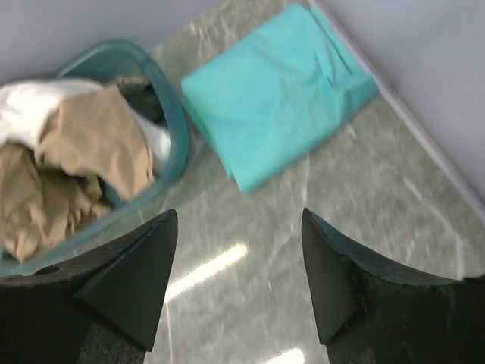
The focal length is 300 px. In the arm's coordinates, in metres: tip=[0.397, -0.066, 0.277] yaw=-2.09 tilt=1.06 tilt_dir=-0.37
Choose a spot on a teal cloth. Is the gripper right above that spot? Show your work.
Teal cloth: at (280, 91)
Where the gripper would land: (298, 226)
Error right in the image ≈ -0.014 m
Error up in the image ≈ 0.178 m
Image right, in the arm's axes = (cos(yaw), sin(yaw)) = (cos(-2.09), sin(-2.09)) = (-0.496, -0.868)
Image up, in the arm's axes = (-sin(yaw), cos(yaw)) = (0.868, -0.496)
Move = error right * image right + error up * image up = -0.014 * (-0.496, -0.868) + 0.178 * (0.868, -0.496) = (0.161, -0.076) m
Goal = tip + move = (0.397, -0.066) + (0.161, -0.076) = (0.558, -0.142) m
Distance to move = sqrt(0.161^2 + (-0.076)^2) = 0.178 m
Lined up (within 0.02 m)? 0.178 >= 0.02, so no
